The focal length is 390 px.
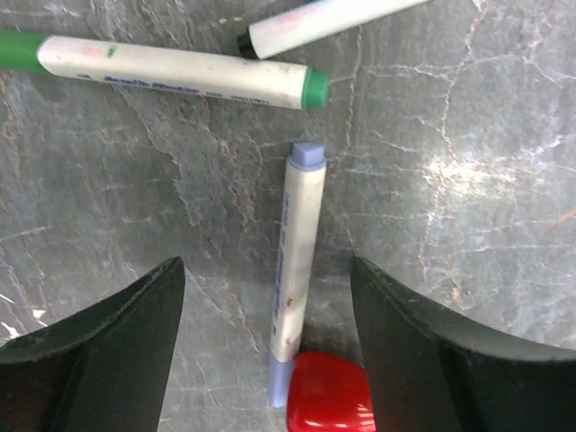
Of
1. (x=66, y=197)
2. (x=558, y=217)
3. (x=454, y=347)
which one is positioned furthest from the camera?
(x=66, y=197)

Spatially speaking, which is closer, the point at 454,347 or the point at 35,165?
the point at 454,347

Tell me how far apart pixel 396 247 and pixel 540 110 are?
63 mm

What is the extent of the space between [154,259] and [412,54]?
0.410ft

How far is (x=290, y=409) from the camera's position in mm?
149

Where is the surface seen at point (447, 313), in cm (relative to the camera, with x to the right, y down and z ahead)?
(3.7, 2.3, 9.3)

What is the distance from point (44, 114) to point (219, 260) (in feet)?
0.284

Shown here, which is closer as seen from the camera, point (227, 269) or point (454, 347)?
point (454, 347)

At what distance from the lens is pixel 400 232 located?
14.4 centimetres

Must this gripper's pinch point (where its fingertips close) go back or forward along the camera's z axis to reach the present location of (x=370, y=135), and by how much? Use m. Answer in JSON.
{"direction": "back", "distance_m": 0.019}

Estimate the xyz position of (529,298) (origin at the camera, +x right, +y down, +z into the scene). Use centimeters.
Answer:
(9.1, 3.1, 14.9)

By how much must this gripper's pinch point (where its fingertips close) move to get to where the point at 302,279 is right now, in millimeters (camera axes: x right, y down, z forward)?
(13, 5, 0)

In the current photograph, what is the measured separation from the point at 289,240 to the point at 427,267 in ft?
0.177

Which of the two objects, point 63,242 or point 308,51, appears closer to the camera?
point 308,51

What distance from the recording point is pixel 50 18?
0.414ft

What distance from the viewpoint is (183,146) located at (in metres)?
0.140

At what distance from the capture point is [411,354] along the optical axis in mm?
86

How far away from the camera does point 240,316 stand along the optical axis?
0.563ft

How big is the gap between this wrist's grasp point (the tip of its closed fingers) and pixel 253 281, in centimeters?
1.7

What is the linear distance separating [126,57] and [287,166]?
0.062 meters

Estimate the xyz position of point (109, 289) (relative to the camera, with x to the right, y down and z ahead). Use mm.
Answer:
(-82, 34, 175)

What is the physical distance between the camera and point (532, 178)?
13.0cm

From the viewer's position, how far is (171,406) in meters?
0.205

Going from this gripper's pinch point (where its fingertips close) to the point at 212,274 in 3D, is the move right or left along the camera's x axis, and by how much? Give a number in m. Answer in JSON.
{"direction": "left", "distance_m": 0.024}

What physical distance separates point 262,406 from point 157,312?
112mm

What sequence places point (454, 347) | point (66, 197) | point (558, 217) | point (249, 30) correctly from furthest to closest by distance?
point (66, 197), point (558, 217), point (249, 30), point (454, 347)

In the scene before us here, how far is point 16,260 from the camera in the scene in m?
0.175
